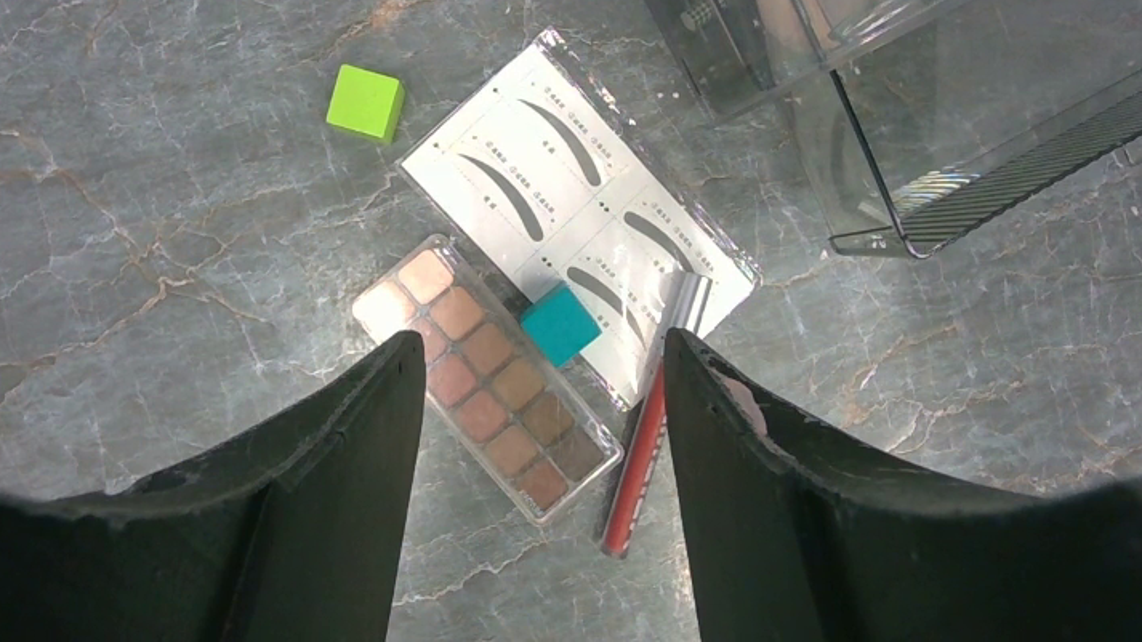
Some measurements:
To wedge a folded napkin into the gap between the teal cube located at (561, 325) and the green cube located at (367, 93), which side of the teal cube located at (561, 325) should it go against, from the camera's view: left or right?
left

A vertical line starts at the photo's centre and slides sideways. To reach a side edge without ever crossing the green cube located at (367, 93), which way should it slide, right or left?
right

